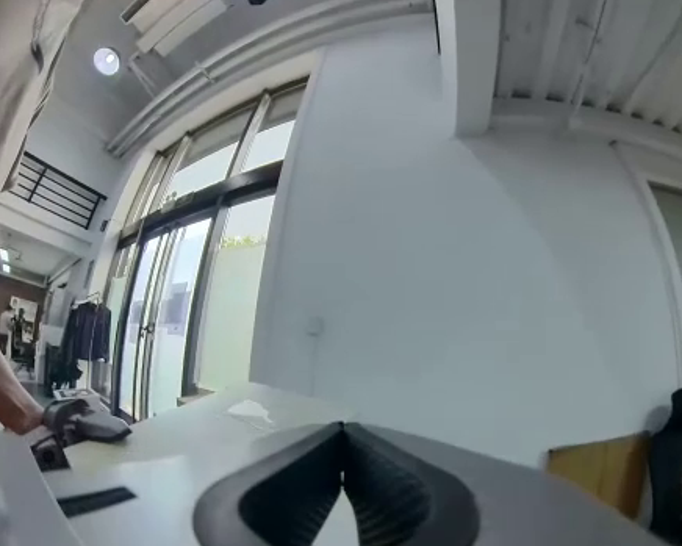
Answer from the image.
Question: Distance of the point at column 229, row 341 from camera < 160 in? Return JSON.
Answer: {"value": true}

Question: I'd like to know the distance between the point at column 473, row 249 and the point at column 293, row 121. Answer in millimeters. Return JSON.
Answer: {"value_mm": 2444}

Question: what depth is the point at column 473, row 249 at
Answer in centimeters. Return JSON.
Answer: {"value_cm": 100.4}

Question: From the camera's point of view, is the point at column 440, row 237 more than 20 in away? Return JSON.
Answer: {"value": true}

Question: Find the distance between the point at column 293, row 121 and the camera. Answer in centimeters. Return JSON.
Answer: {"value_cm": 245.6}

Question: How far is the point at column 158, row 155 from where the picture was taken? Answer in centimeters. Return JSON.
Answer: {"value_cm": 365.2}

